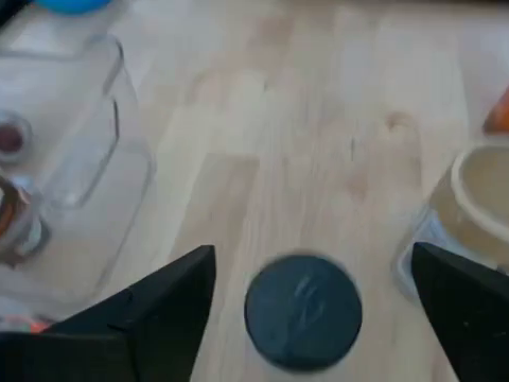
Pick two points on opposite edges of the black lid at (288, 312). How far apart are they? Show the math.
True size ≈ 4.4 cm
Edge pixels: (244, 312), (362, 312)
Apparent size = 362 - 244 = 118 px
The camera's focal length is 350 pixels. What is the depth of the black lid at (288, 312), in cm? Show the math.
Distance = focal length × true size / apparent size = 350 × 4.4 / 118 = 13.1 cm
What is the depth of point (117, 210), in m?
0.278
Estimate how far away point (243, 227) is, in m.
0.269
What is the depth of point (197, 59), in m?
0.376
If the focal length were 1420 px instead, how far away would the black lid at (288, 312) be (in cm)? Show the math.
Distance = focal length × true size / apparent size = 1420 × 4.4 / 118 = 52.9 cm
